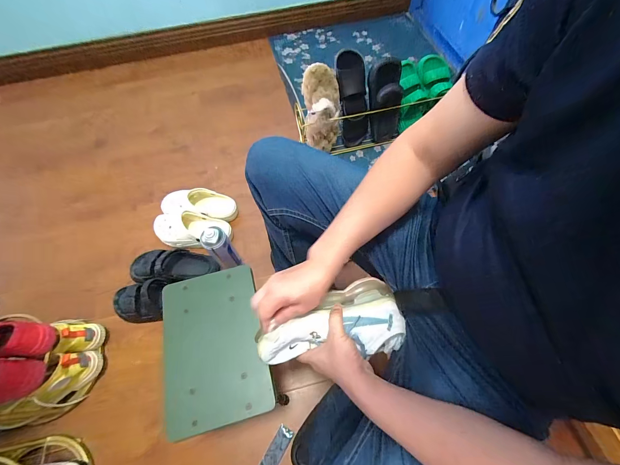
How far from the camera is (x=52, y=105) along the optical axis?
53.92 inches

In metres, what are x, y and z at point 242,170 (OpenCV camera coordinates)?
(-0.271, -0.248, 1.121)

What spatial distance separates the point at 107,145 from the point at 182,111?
34.5 cm

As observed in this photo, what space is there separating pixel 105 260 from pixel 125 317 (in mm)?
235

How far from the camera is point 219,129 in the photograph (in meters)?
1.210

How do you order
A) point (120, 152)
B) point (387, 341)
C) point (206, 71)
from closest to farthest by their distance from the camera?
point (387, 341) → point (120, 152) → point (206, 71)

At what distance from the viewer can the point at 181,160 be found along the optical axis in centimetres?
117.2

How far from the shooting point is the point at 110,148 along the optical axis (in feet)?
3.867

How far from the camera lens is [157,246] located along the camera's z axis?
971 millimetres

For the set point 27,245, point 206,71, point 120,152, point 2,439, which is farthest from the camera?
point 206,71

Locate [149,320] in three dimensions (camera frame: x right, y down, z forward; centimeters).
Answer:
(-48.1, 26.5, 83.9)

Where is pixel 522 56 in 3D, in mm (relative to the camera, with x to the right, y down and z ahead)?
(180, -149, 237)

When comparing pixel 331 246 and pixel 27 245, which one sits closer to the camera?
pixel 331 246

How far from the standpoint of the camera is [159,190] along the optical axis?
3.524ft

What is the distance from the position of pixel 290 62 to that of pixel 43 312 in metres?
1.451

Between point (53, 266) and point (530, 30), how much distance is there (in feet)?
4.177

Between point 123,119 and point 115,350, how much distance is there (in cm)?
100.4

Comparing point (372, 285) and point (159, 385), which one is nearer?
point (372, 285)

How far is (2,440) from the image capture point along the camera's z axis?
68.0 centimetres

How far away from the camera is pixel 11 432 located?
0.696 metres

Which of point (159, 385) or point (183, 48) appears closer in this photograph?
point (159, 385)

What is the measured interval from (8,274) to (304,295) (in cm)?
108.5

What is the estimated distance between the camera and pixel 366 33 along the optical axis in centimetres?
149.0
